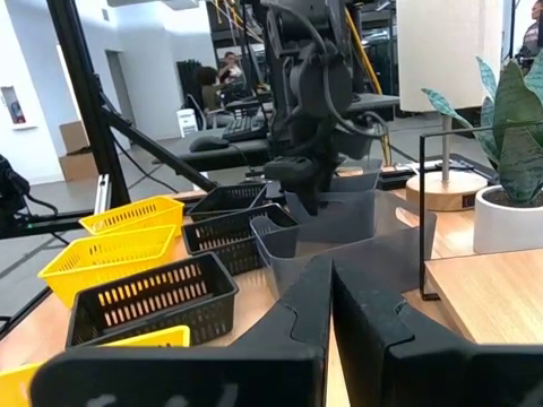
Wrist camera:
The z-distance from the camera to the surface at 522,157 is 38.2 centimetres.
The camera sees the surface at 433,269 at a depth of 36.0 centimetres.
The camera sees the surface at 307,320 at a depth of 6.6 centimetres.
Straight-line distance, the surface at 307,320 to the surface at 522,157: 42.1 centimetres.
